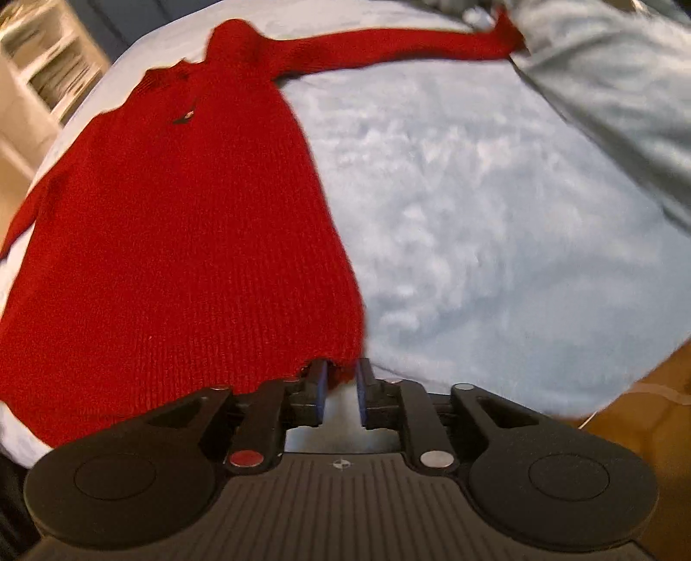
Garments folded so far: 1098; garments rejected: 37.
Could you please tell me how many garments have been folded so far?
So far, 1098 garments have been folded.
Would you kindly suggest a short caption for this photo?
Red garment spread out before a gripper
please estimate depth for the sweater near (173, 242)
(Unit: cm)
Along the camera's viewing axis, the sweater near (173, 242) is 22.5 centimeters out.
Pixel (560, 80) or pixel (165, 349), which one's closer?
Of the two, pixel (165, 349) and pixel (560, 80), the one nearest the camera is pixel (165, 349).
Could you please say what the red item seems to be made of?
It seems to be made of ribbed knit fabric.
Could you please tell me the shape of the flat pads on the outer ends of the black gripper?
Rounded, roughly circular
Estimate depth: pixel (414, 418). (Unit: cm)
The scene depth at pixel (414, 418) is 7.3 centimeters.
